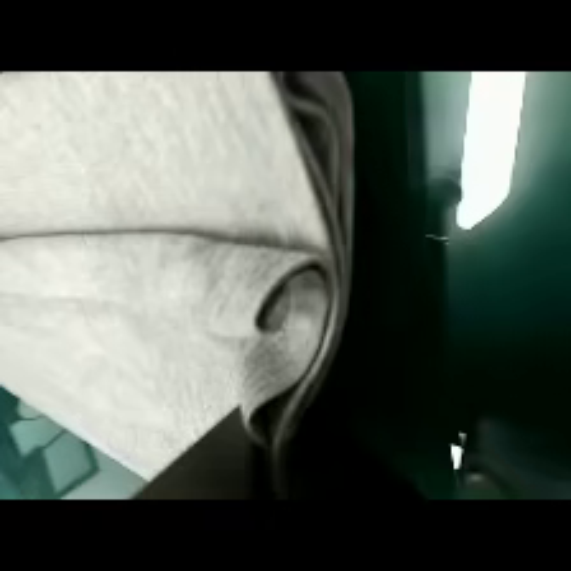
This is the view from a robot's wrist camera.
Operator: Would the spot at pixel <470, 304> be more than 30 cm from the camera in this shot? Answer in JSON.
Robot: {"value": false}
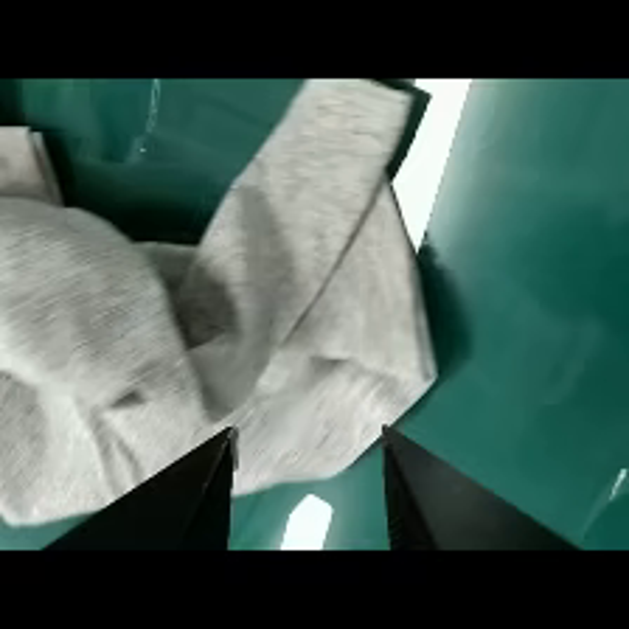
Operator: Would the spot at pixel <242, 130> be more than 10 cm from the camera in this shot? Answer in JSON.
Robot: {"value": true}
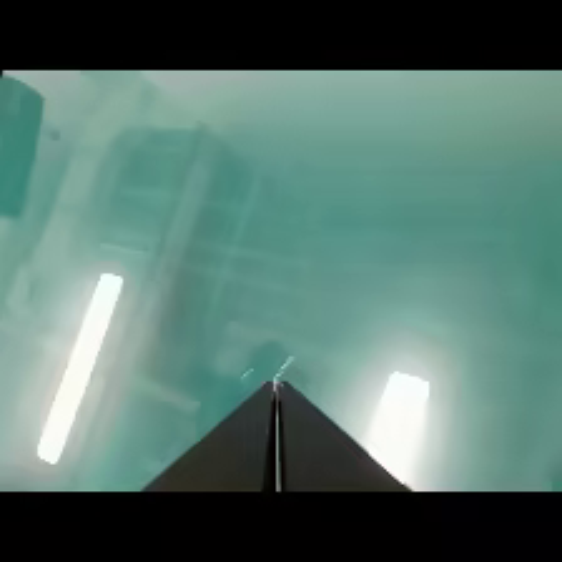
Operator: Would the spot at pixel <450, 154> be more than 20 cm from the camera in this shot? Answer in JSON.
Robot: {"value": true}
